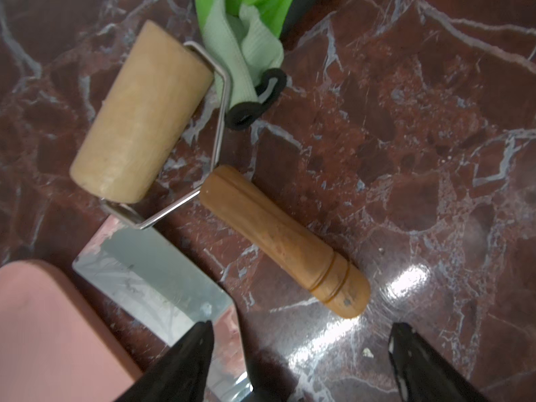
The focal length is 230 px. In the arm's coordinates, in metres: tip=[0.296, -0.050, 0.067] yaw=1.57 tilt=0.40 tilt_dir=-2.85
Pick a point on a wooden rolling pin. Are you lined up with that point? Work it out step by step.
Wooden rolling pin: pixel (319, 268)
Spot straight below the gripper: (308, 289)
Gap right in the image: about 0.006 m
Gap up in the image: about 0.012 m
Image right, in the arm's axes = (cos(yaw), sin(yaw)) = (cos(1.57), sin(1.57)) = (0.001, 1.000)
Image up, in the arm's axes = (-sin(yaw), cos(yaw)) = (-1.000, 0.001)
Move = gap right * image right + gap up * image up = 0.006 * (0.001, 1.000) + 0.012 * (-1.000, 0.001) = (-0.012, 0.006) m
New position = tip + move = (0.296, -0.050) + (-0.012, 0.006) = (0.284, -0.044) m
Length of the move = sqrt((-0.012)^2 + 0.006^2) = 0.013 m
Lined up (within 0.02 m)? 0.013 < 0.02, so yes
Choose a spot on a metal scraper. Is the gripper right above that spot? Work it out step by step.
Metal scraper: pixel (131, 264)
Spot straight below the gripper: (308, 289)
Gap right in the image: about -0.126 m
Gap up in the image: about 0.003 m
Image right, in the arm's axes = (cos(yaw), sin(yaw)) = (cos(1.57), sin(1.57)) = (0.001, 1.000)
Image up, in the arm's axes = (-sin(yaw), cos(yaw)) = (-1.000, 0.001)
Move = gap right * image right + gap up * image up = -0.126 * (0.001, 1.000) + 0.003 * (-1.000, 0.001) = (-0.003, -0.126) m
New position = tip + move = (0.296, -0.050) + (-0.003, -0.126) = (0.293, -0.176) m
Length of the move = sqrt((-0.003)^2 + (-0.126)^2) = 0.126 m
Lined up (within 0.02 m)? 0.126 >= 0.02, so no
